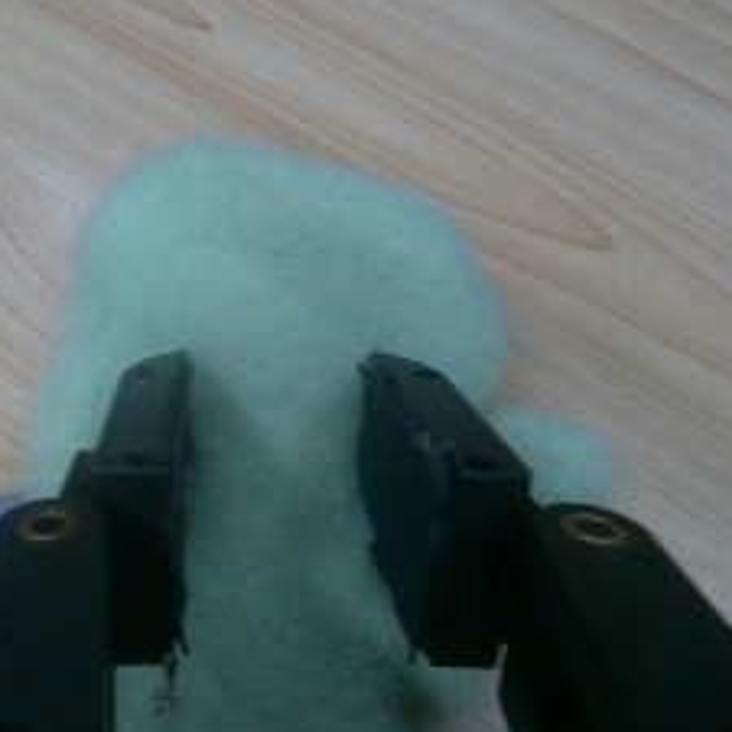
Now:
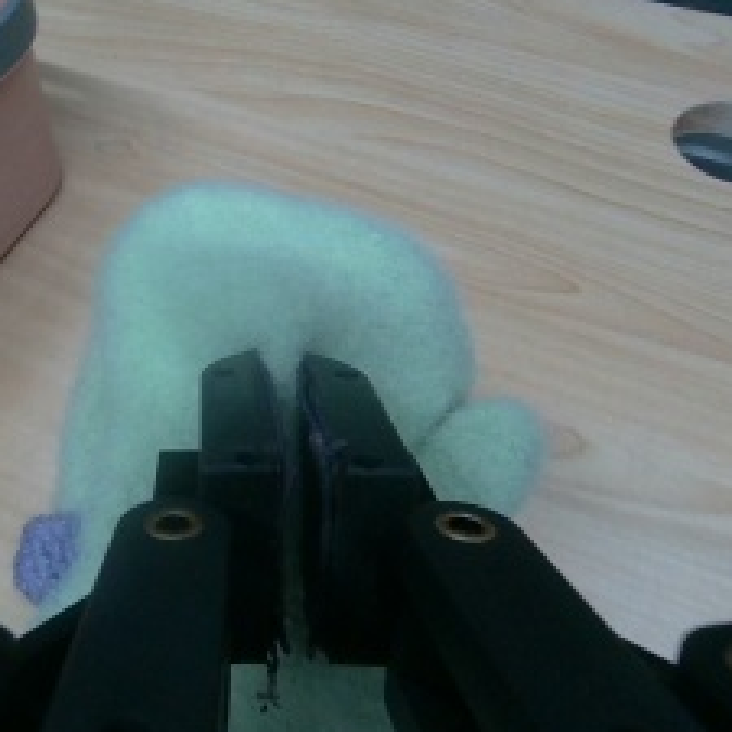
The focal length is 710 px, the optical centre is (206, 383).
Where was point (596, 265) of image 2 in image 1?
[662, 209]
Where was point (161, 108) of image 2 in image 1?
out of view
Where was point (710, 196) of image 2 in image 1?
out of view
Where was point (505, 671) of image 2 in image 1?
on the gripper
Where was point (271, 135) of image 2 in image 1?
out of view
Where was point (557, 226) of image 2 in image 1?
[609, 124]
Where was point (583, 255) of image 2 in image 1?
[642, 186]
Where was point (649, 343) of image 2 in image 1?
[722, 380]
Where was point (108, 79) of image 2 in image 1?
out of view
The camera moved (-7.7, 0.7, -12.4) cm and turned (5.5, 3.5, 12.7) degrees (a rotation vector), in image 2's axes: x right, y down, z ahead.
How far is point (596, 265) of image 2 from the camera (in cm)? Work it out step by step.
Same point in image 1: (662, 209)
Lens distortion: small
Corrected for the turn = (662, 209) rotated by (-5.5, -3.5, -12.7) degrees = (555, 199)
Parallax in y = 199 − 265 = -66 px
Pixels from centre = 199 − 383 = -184 px
Depth = (focal length × move down − pixels from centre × move ahead) ÷ parallax = (710 × 0.7 − (-184) × (-12.4)) ÷ (-66) = (497 − 2281.6) ÷ (-66) = -1784.6 ÷ (-66) = 27.0 cm
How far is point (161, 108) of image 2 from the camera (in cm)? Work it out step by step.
Same point in image 1: out of view, so can't triangulate
Depth ≈ 33.2 cm
